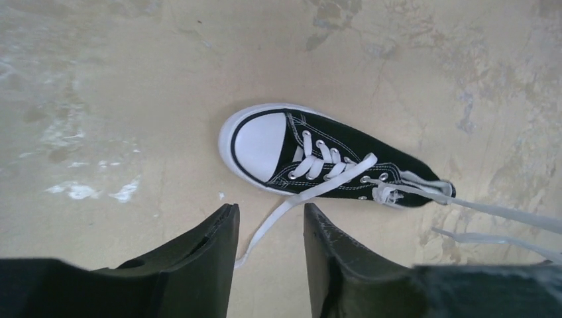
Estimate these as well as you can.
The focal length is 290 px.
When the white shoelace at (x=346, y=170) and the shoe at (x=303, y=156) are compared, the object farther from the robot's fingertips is the white shoelace.
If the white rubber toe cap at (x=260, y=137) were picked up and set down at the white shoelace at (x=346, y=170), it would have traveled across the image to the right.
